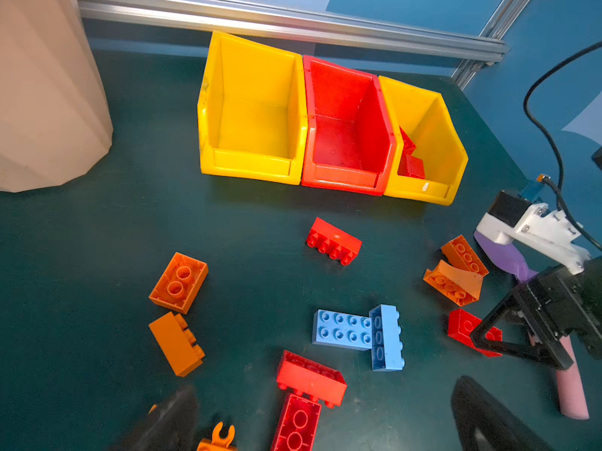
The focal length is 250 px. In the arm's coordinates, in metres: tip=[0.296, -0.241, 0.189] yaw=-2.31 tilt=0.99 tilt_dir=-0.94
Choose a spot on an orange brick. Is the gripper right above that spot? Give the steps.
Orange brick: at (173, 335)
Where the gripper would land: (262, 397)
Error right in the picture ≈ -0.084 m
Error up in the picture ≈ 0.044 m
Picture right, in the arm's axes = (cos(yaw), sin(yaw)) = (cos(-2.31), sin(-2.31)) = (-0.674, -0.739)
Picture up, in the arm's axes = (-sin(yaw), cos(yaw)) = (0.739, -0.674)
Move = error right × picture right + error up × picture up = -0.084 × (-0.674, -0.739) + 0.044 × (0.739, -0.674) = (0.089, 0.032) m
Target = tip + move = (0.296, -0.241) + (0.089, 0.032) = (0.385, -0.209) m
Length of the move = √(0.089² + 0.032²) = 0.095 m
Lined up (within 0.02 m)? 0.095 ≥ 0.02, so no
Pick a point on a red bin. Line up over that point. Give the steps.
Red bin: at (351, 138)
Where the gripper would land: (262, 397)
Error right in the picture ≈ 0.112 m
Error up in the picture ≈ 0.355 m
Picture right, in the arm's axes = (cos(yaw), sin(yaw)) = (cos(-2.31), sin(-2.31)) = (-0.674, -0.739)
Picture up, in the arm's axes = (-sin(yaw), cos(yaw)) = (0.739, -0.674)
Move = error right × picture right + error up × picture up = 0.112 × (-0.674, -0.739) + 0.355 × (0.739, -0.674) = (0.187, -0.322) m
Target = tip + move = (0.296, -0.241) + (0.187, -0.322) = (0.483, -0.563) m
Length of the move = √(0.187² + (-0.322)²) = 0.372 m
Lined up before moving (within 0.02 m)? 0.372 ≥ 0.02, so no
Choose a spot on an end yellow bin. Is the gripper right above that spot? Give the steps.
End yellow bin: at (251, 104)
Where the gripper would land: (262, 397)
Error right in the picture ≈ -0.056 m
Error up in the picture ≈ 0.374 m
Picture right, in the arm's axes = (cos(yaw), sin(yaw)) = (cos(-2.31), sin(-2.31)) = (-0.674, -0.739)
Picture up, in the arm's axes = (-sin(yaw), cos(yaw)) = (0.739, -0.674)
Move = error right × picture right + error up × picture up = -0.056 × (-0.674, -0.739) + 0.374 × (0.739, -0.674) = (0.314, -0.211) m
Target = tip + move = (0.296, -0.241) + (0.314, -0.211) = (0.610, -0.452) m
Length of the move = √(0.314² + (-0.211)²) = 0.378 m
Lined up (within 0.02 m)? 0.378 ≥ 0.02, so no
